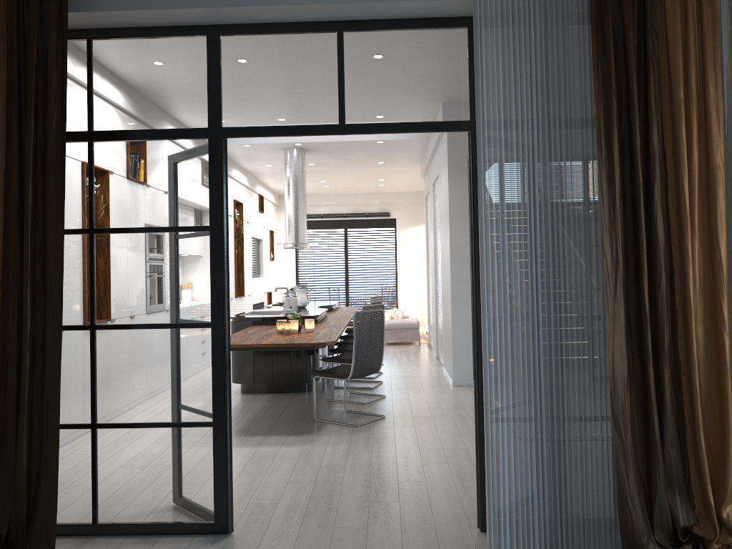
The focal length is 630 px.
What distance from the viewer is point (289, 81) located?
3.38 m

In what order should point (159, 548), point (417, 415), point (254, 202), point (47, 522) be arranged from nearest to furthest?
point (47, 522)
point (159, 548)
point (417, 415)
point (254, 202)

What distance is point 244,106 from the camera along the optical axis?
3384 mm

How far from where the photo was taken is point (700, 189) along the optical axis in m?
3.01

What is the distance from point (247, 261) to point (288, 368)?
555cm

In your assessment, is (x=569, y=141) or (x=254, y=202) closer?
(x=569, y=141)

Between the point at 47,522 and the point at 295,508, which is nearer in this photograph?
the point at 47,522

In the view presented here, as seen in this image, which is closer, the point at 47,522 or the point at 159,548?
the point at 47,522

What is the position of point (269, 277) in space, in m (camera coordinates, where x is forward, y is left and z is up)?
(14.70, 2.23, -0.46)

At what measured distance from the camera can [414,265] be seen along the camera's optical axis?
15866mm

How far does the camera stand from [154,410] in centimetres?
336

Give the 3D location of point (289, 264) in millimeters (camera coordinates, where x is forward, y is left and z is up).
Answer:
(15947, 1916, -157)

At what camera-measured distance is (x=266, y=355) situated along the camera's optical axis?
23.3 feet

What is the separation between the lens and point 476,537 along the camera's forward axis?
3.22 meters

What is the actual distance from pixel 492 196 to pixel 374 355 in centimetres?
307

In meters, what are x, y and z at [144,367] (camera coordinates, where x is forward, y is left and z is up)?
(3.37, 1.18, -0.58)

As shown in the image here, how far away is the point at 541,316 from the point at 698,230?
83 cm

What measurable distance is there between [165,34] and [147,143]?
0.59 meters

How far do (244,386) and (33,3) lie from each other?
5006 millimetres

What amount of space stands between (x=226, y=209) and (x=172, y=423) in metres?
1.17

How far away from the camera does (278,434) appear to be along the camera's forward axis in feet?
17.7

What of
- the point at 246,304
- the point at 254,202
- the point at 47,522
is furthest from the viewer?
the point at 254,202

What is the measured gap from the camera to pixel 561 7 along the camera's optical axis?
310cm
